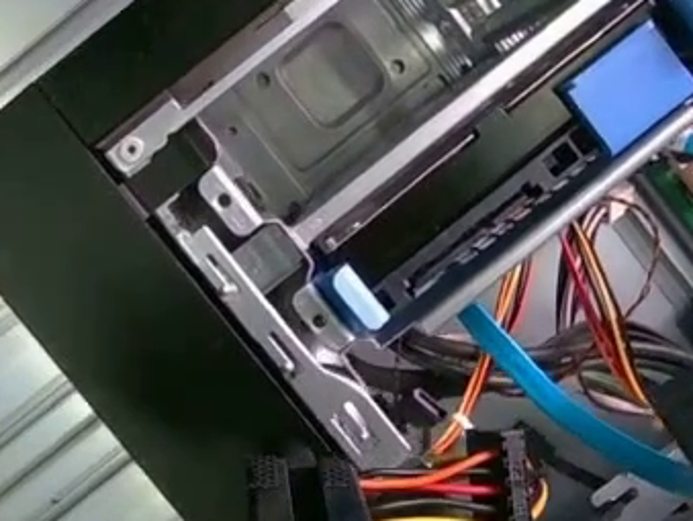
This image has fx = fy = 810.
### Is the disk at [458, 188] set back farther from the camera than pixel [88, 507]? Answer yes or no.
No

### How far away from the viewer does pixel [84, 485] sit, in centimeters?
Around 35.8 cm

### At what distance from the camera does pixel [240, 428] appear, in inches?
Around 7.1 in

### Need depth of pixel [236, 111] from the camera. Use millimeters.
Around 337 mm

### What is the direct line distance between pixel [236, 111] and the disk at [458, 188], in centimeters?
Around 16.1 cm

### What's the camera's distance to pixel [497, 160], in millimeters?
Around 201 mm

